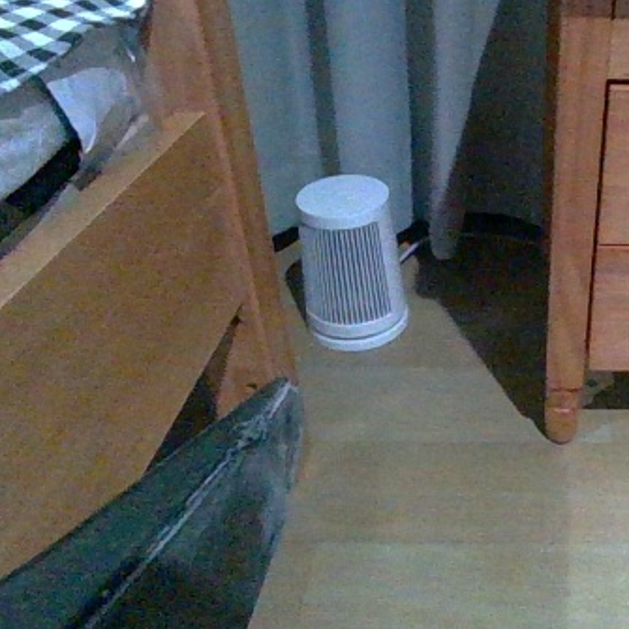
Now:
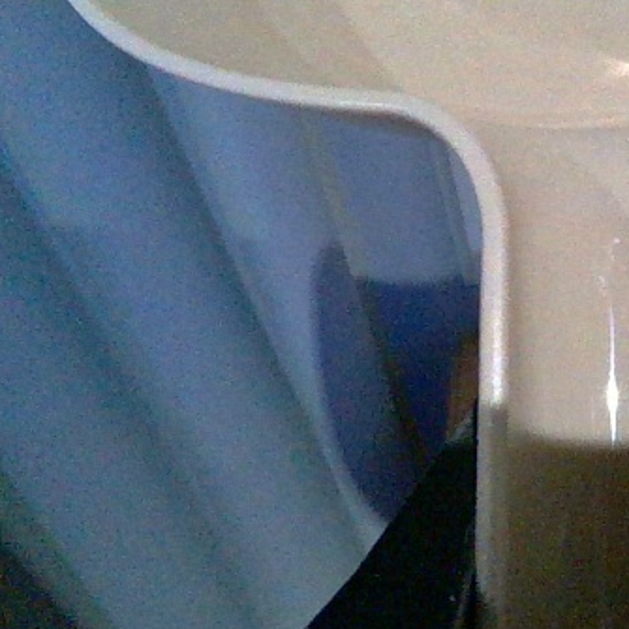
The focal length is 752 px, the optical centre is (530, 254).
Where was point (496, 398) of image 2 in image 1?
moved
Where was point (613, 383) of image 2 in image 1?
out of view
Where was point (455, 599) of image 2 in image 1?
on the gripper
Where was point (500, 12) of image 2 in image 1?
out of view
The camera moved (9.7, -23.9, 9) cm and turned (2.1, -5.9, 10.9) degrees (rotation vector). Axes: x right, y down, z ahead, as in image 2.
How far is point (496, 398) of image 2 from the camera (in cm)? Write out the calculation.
Same point in image 1: it moved, so can't triangulate
Depth: about 7.6 cm
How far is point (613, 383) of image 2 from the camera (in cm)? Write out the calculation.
Same point in image 1: out of view, so can't triangulate
Depth: about 8.4 cm
